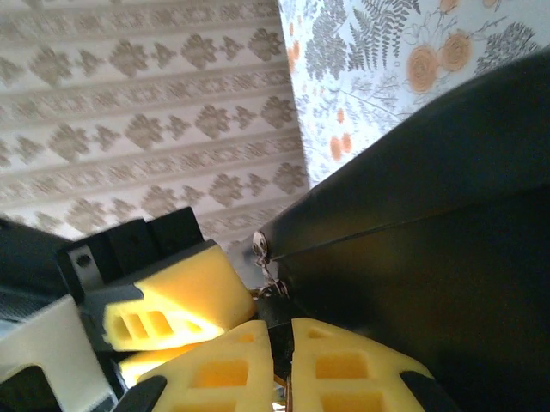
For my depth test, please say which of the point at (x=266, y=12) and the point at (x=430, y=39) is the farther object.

point at (x=266, y=12)

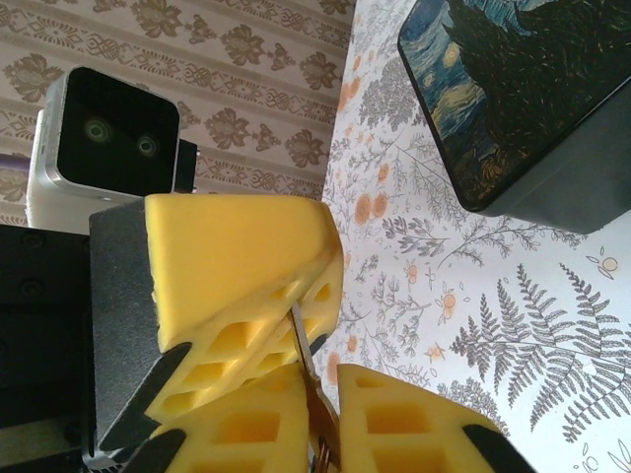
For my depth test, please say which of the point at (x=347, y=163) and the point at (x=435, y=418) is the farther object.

point at (x=347, y=163)

